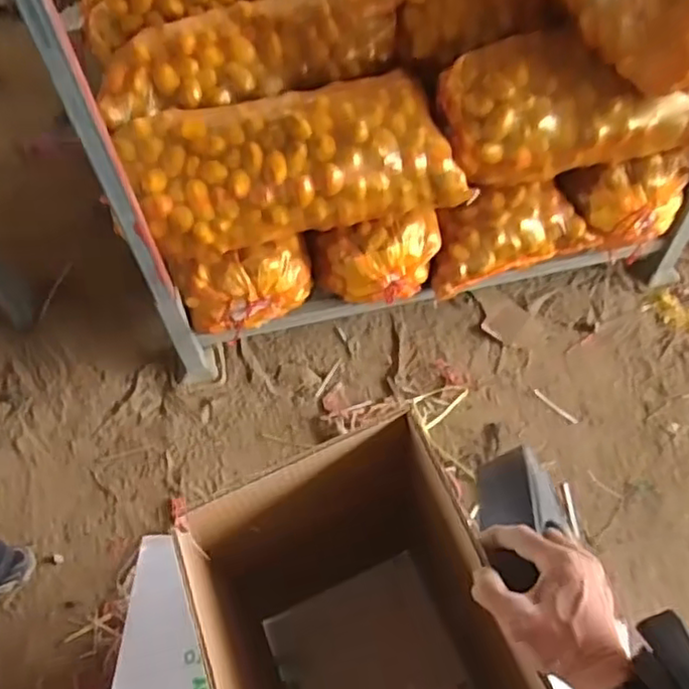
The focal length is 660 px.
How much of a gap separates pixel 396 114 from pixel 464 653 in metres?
0.98

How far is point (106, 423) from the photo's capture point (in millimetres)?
1503

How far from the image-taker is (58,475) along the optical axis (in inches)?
56.71

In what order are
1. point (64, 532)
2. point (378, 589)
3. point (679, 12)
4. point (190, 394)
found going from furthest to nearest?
point (190, 394) → point (64, 532) → point (679, 12) → point (378, 589)

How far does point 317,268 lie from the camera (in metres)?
1.53

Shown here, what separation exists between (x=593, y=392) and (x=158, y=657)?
1062 mm

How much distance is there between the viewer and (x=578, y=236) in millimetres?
1516

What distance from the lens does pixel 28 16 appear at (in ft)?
2.79

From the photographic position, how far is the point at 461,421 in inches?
57.77

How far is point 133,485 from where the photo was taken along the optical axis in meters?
1.43

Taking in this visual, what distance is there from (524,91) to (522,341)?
22.41 inches

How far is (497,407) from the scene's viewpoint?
1.49m

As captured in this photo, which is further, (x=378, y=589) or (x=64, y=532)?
(x=64, y=532)

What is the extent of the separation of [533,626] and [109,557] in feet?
3.55

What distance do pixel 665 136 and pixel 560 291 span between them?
16.95 inches

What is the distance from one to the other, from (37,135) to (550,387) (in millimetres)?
1698

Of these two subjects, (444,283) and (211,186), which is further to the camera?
(444,283)

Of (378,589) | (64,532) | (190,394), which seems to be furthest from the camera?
(190,394)

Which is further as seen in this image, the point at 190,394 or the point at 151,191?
the point at 190,394

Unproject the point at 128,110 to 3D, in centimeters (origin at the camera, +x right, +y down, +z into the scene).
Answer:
(-44.0, -47.7, 135.5)

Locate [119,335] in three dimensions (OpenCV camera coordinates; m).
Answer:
(-0.566, -0.022, 1.669)

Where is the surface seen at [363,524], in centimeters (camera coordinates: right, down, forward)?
(2.6, 25.5, 94.4)

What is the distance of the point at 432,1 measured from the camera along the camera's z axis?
1.45 meters
